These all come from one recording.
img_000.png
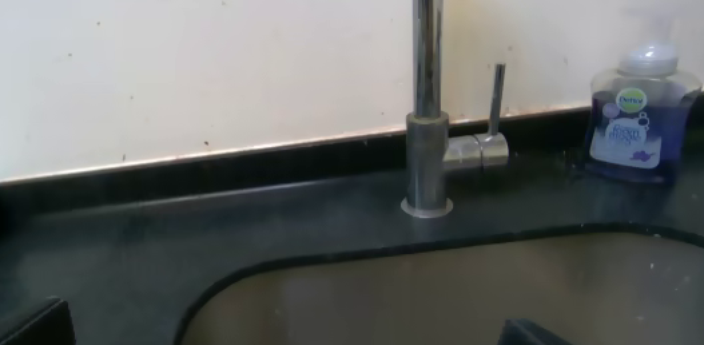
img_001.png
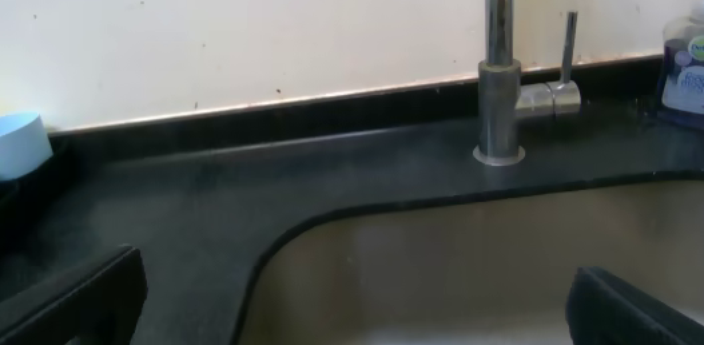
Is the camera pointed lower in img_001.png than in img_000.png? yes
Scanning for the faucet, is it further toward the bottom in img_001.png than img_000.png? no
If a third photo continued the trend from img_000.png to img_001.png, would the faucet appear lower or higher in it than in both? higher
